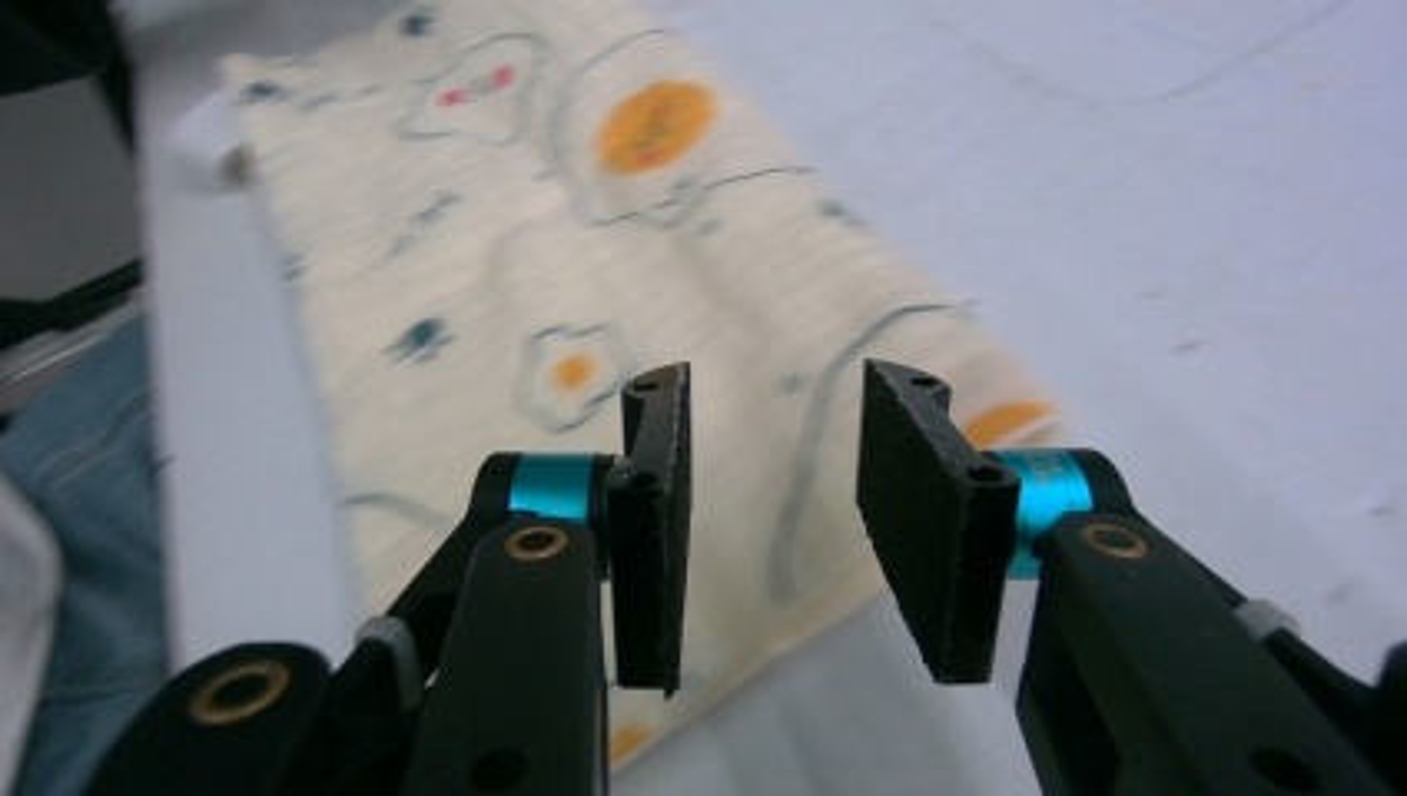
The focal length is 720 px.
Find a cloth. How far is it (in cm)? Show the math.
Location: (559, 223)
Edges: (349, 519), (765, 124)
Span in pixels = sqrt((765 - 349)**2 + (519 - 124)**2) = 574 px
Actual span ~ 15.8 cm
Depth = focal length * actual span / span in pixels = 720 * 15.8 / 574 = 19.8 cm
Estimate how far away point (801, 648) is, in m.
0.135
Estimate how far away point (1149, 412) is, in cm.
14.4
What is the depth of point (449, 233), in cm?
22.2
